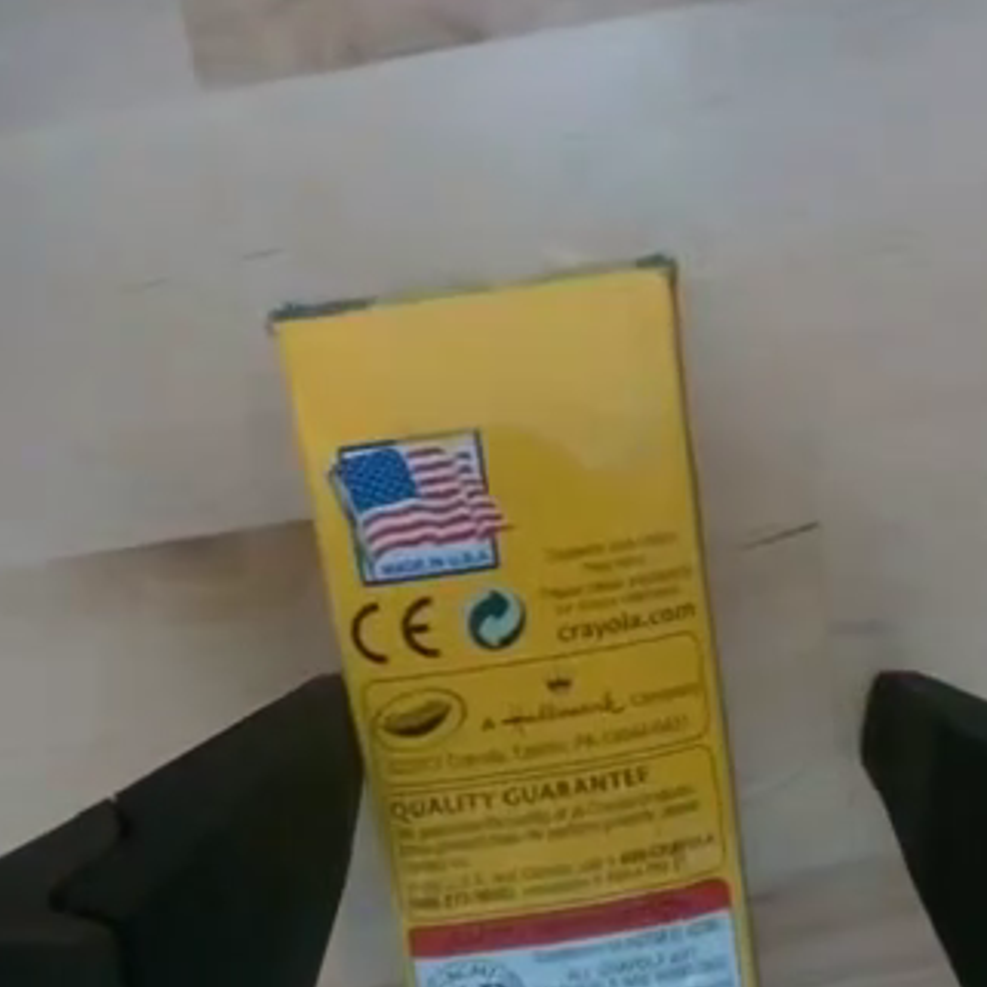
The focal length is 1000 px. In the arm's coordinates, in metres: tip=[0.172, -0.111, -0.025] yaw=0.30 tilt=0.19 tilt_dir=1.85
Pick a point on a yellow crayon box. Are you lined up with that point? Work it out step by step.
Yellow crayon box: pixel (533, 702)
Spot straight below the gripper: (636, 714)
Gap right in the image ~ -0.012 m
Gap up in the image ~ 0.007 m
Image right, in the arm's axes = (cos(yaw), sin(yaw)) = (cos(0.30), sin(0.30)) = (0.955, 0.296)
Image up, in the arm's axes = (-sin(yaw), cos(yaw)) = (-0.296, 0.955)
Move = gap right * image right + gap up * image up = -0.012 * (0.955, 0.296) + 0.007 * (-0.296, 0.955) = (-0.014, 0.003) m
Target = tip + move = (0.172, -0.111) + (-0.014, 0.003) = (0.158, -0.108) m
Length of the move = sqrt((-0.014)**2 + 0.003**2) = 0.014 m
Lined up (within 0.02 m)? 0.014 < 0.02, so yes
